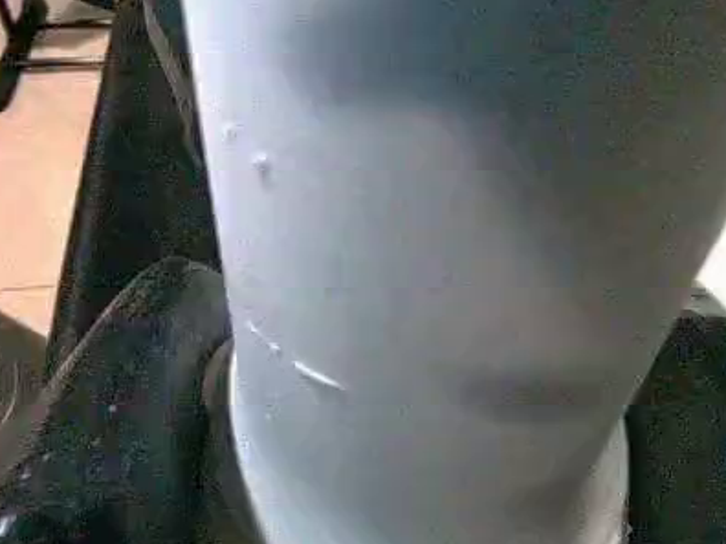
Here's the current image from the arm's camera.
* **real distance the surface at 649,35 to the surface at 461,4 (mm):** 12
* **real distance the surface at 439,43 to the surface at 589,132 (mm):** 12
* **camera depth of the surface at 461,4 (mm):** 43
* **the surface at 589,132 depth (from camera) (mm):** 47
* **the surface at 481,50 / the surface at 605,112 distance (mm):** 9
* **depth of the surface at 605,112 (mm):** 46
* **camera-to-surface at 550,21 distance (mm):** 43
* **the surface at 649,35 depth (mm):** 43
